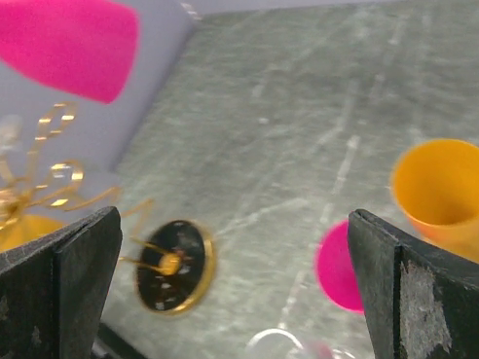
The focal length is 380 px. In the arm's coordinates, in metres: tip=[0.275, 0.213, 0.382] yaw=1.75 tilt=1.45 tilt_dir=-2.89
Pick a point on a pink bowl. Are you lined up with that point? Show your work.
Pink bowl: pixel (335, 275)
Spot straight below the gripper: (409, 333)
Error right in the picture: about -0.037 m
Error up in the picture: about 0.037 m
Picture right, in the arm's axes = (cos(yaw), sin(yaw)) = (cos(1.75), sin(1.75)) = (-0.178, 0.984)
Picture up, in the arm's axes = (-sin(yaw), cos(yaw)) = (-0.984, -0.178)
Move = error right * picture right + error up * picture up = -0.037 * (-0.178, 0.984) + 0.037 * (-0.984, -0.178) = (-0.030, -0.043) m
New position = tip + move = (0.275, 0.213) + (-0.030, -0.043) = (0.245, 0.170) m
Length of the move = sqrt((-0.030)^2 + (-0.043)^2) = 0.052 m
Lined up (within 0.02 m)? 0.052 >= 0.02, so no
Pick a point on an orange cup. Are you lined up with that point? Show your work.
Orange cup: pixel (446, 181)
Spot straight below the gripper: (409, 333)
Error right in the picture: about 0.077 m
Error up in the picture: about 0.123 m
Picture right, in the arm's axes = (cos(yaw), sin(yaw)) = (cos(1.75), sin(1.75)) = (-0.178, 0.984)
Picture up, in the arm's axes = (-sin(yaw), cos(yaw)) = (-0.984, -0.178)
Move = error right * picture right + error up * picture up = 0.077 * (-0.178, 0.984) + 0.123 * (-0.984, -0.178) = (-0.135, 0.054) m
New position = tip + move = (0.275, 0.213) + (-0.135, 0.054) = (0.140, 0.267) m
Length of the move = sqrt((-0.135)^2 + 0.054^2) = 0.145 m
Lined up (within 0.02 m)? 0.145 >= 0.02, so no
